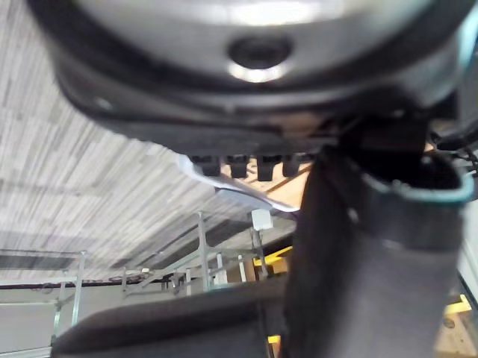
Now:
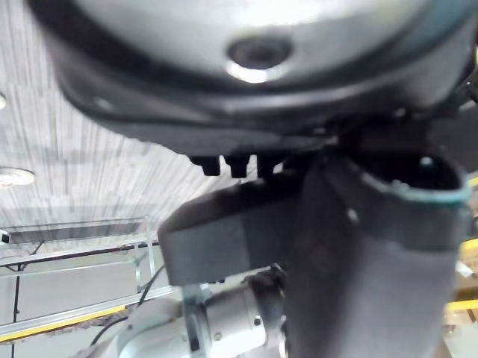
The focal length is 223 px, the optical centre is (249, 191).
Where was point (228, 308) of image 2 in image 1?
out of view
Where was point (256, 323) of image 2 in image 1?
out of view
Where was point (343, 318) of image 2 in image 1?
on the gripper
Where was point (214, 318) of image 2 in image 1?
out of view
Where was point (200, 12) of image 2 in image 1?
on the gripper
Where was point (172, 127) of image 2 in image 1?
on the gripper
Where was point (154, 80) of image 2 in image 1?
on the gripper
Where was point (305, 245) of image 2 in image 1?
on the gripper
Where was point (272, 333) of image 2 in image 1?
out of view
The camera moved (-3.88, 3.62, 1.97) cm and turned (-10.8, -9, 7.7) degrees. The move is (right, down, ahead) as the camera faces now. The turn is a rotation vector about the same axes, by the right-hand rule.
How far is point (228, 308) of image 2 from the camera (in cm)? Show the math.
Match in image 1: out of view, so can't triangulate
Depth ≈ 16.5 cm
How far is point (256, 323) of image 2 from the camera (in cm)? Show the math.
Match in image 1: out of view, so can't triangulate
Depth ≈ 16.3 cm
